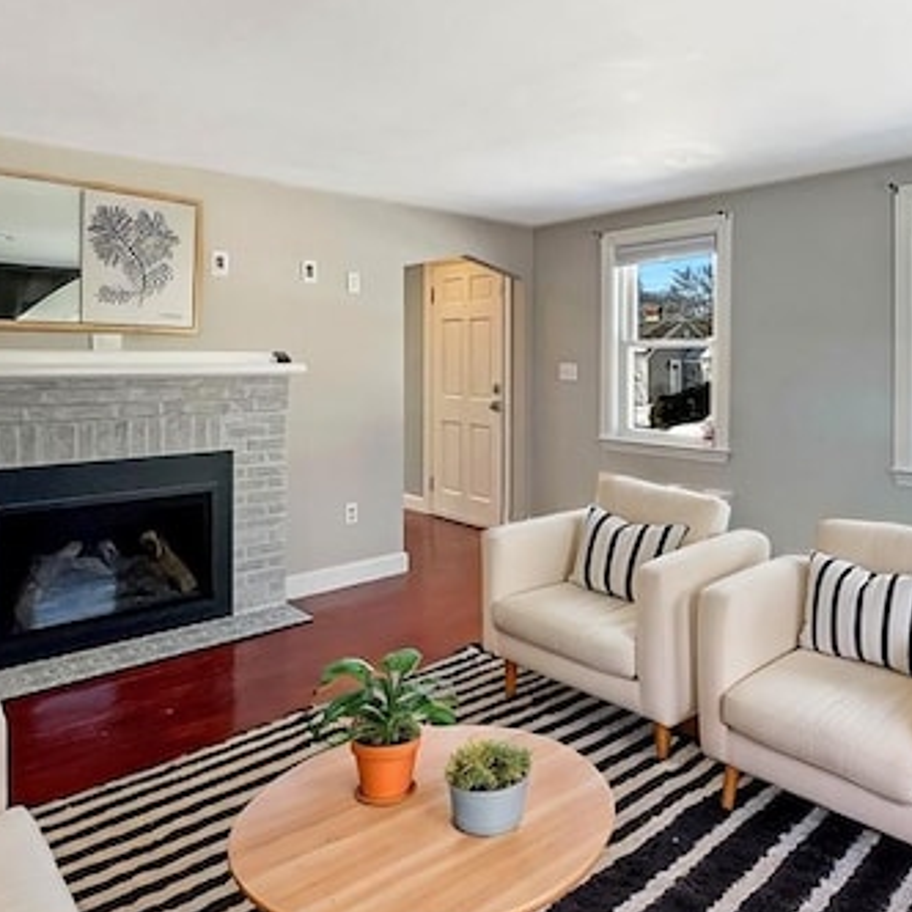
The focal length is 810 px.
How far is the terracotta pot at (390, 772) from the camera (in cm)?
177.4
